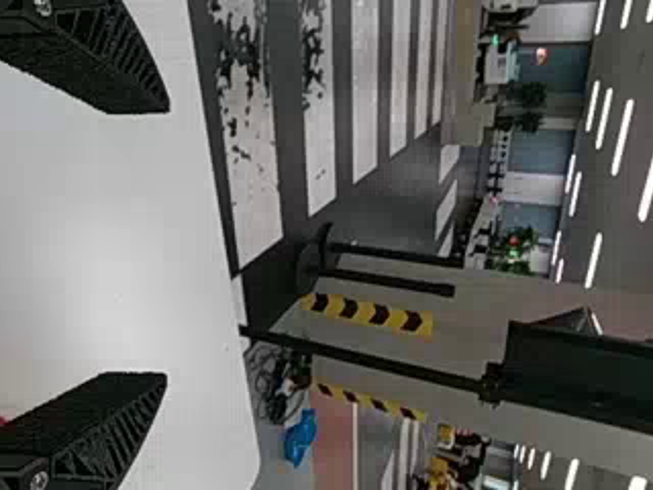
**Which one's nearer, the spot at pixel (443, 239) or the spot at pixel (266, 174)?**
The spot at pixel (266, 174) is closer.

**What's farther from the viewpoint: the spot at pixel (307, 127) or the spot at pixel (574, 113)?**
The spot at pixel (574, 113) is further away.

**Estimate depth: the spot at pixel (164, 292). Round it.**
Estimated at 0.6 m.

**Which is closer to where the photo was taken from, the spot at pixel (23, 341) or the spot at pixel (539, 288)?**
I'd say the spot at pixel (23, 341).

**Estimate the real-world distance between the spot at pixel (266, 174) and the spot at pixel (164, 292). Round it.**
They're about 1.7 m apart.

